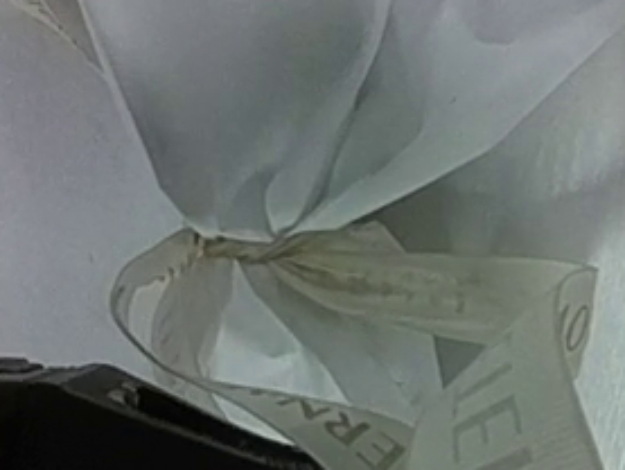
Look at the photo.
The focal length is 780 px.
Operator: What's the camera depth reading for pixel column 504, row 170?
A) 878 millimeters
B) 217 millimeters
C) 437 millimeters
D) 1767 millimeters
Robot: B
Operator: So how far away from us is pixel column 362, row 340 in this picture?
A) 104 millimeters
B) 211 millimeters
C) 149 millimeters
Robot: B
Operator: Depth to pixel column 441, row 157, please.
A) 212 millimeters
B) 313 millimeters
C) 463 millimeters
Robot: A
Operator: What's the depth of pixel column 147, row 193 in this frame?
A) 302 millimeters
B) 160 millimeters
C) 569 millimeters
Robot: A
